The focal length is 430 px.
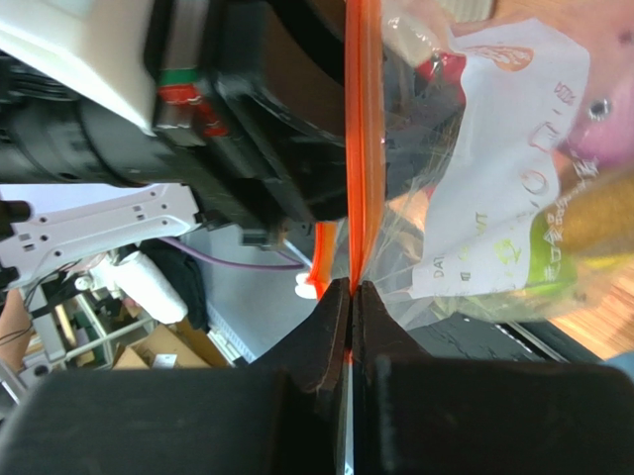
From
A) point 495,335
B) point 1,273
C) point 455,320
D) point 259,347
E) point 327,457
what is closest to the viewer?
point 327,457

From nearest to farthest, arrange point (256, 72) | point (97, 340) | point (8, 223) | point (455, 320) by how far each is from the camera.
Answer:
point (256, 72)
point (8, 223)
point (455, 320)
point (97, 340)

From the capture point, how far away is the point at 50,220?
41.8cm

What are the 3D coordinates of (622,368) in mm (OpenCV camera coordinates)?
(225, 97, 295)

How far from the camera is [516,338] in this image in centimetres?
40.7

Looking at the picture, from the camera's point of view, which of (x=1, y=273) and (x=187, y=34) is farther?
(x=1, y=273)

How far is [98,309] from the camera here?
430.1 centimetres

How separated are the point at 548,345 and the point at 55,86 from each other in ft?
1.381

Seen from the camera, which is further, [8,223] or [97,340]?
[97,340]

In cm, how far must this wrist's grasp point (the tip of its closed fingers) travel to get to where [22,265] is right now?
36.6

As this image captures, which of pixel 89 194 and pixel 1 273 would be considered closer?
pixel 1 273

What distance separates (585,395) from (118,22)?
0.118 m

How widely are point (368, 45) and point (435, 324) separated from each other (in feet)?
1.332

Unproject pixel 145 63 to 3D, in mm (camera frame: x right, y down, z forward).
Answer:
(-44, -45, 112)

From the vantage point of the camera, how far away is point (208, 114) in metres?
0.117

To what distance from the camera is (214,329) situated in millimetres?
1017

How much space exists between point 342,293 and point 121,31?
0.088 metres

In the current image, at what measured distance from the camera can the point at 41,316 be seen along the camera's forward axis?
0.833 metres

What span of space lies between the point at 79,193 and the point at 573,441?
486 mm

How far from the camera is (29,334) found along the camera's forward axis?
868 millimetres

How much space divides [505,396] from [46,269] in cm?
45.9

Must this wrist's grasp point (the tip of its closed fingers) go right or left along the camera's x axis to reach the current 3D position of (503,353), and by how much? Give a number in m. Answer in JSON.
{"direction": "right", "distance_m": 0.180}

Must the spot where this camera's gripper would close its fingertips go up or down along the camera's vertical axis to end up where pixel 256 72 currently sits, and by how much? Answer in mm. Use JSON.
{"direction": "up", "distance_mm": 59}

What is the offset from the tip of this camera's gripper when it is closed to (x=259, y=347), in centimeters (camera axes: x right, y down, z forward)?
(-12.5, 20.4, 71.6)

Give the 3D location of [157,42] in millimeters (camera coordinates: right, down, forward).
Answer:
(-41, -51, 114)

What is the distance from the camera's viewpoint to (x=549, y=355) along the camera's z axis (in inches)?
15.33

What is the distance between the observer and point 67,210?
0.429 metres
